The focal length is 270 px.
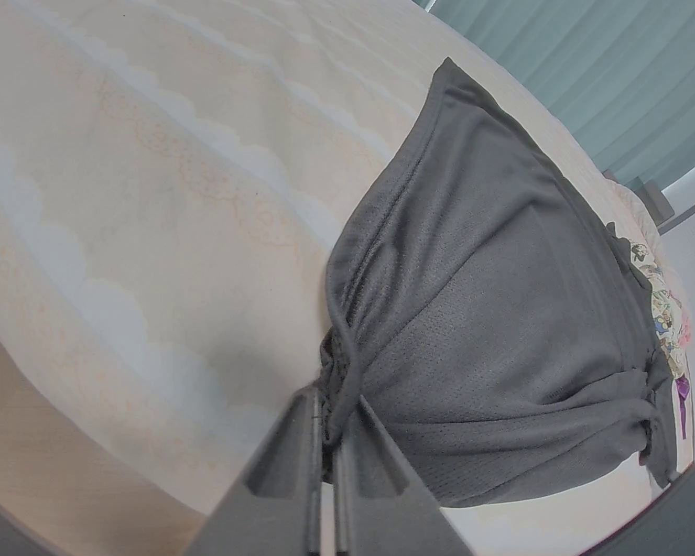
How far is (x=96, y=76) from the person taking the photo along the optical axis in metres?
0.079

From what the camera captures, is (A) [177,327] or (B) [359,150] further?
(B) [359,150]

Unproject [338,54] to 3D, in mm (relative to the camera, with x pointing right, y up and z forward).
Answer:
(-5, 198, 195)

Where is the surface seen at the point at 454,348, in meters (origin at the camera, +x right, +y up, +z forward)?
(0.046, -0.030, 0.112)

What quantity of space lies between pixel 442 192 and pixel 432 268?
0.056 meters

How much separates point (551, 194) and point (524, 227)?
0.418 feet

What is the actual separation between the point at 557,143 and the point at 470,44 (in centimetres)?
54.7

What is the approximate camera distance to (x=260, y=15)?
17.3 centimetres

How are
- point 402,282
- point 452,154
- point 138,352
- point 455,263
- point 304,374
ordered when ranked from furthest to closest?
1. point 452,154
2. point 455,263
3. point 402,282
4. point 304,374
5. point 138,352

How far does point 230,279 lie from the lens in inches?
3.27

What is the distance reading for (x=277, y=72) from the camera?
5.60 inches

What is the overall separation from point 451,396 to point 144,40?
25.4 centimetres

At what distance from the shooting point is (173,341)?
0.225 feet

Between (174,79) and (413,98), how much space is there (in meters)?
0.200

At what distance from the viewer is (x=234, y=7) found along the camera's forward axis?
16.4 cm

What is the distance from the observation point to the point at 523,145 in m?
0.279

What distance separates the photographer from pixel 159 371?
0.211ft

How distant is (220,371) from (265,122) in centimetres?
11.4

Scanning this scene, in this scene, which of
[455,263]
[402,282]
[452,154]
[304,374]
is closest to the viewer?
[304,374]

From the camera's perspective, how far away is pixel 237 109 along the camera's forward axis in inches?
4.44

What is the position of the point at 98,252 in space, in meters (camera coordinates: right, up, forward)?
(-0.078, 0.006, 0.065)

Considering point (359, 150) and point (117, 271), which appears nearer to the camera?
point (117, 271)

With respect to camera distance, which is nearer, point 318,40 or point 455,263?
point 455,263
